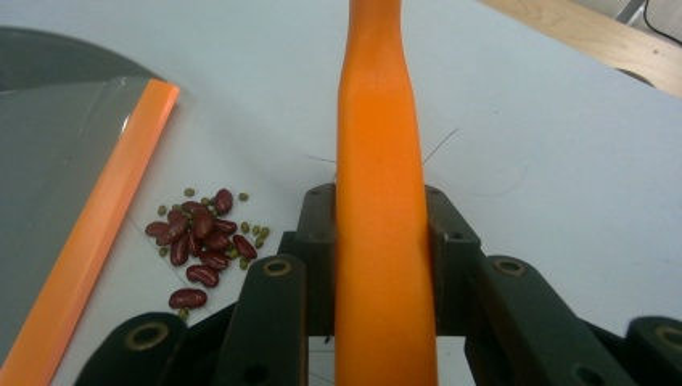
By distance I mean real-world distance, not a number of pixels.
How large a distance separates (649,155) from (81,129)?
33.7cm

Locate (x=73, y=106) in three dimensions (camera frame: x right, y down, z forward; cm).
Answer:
(-16.3, -5.3, 21.2)

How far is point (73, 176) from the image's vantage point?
7.40 inches

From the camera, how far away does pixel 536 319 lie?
5.7 cm

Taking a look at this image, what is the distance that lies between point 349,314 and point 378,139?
0.158 ft

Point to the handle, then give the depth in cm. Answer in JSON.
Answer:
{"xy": [378, 185], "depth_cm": 9.2}

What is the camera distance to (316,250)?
78mm

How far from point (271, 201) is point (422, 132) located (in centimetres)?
10.0

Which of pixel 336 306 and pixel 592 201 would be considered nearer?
pixel 336 306

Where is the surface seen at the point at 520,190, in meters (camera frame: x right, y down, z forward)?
(0.100, -0.002, 0.192)

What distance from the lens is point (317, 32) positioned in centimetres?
25.7

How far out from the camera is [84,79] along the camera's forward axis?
0.225 metres

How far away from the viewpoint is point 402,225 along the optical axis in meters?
0.086

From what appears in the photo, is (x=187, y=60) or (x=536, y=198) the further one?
(x=187, y=60)

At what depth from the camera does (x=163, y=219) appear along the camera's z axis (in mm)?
177

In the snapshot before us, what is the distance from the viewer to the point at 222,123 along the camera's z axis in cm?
20.9

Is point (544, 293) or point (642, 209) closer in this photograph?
point (544, 293)

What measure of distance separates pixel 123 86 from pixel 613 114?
0.316 meters
